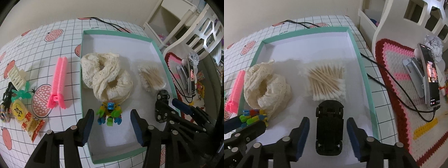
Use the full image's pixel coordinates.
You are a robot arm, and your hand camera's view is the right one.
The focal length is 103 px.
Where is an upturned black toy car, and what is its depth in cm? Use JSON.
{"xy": [329, 128], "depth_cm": 9.8}
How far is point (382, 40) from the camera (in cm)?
19.6
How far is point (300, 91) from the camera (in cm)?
17.3
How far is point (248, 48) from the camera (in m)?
0.252
